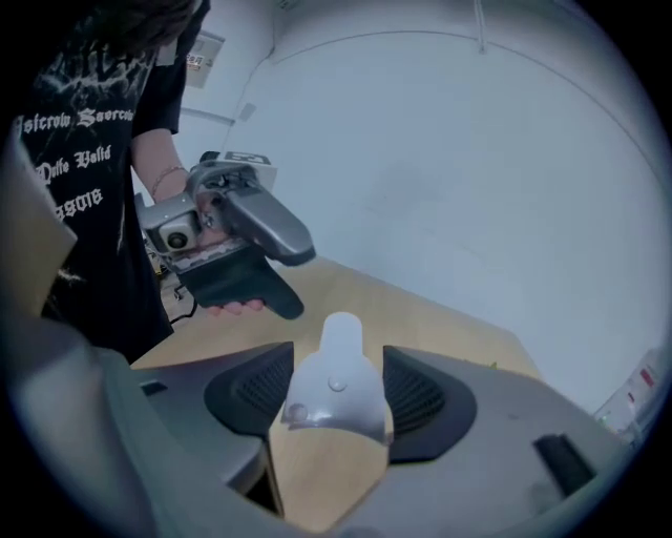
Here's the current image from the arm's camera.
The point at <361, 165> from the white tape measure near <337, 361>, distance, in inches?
34.7 inches
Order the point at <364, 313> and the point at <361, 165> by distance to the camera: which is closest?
the point at <364, 313>
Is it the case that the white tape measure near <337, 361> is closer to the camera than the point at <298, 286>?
yes
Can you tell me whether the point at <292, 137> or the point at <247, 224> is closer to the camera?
the point at <247, 224>
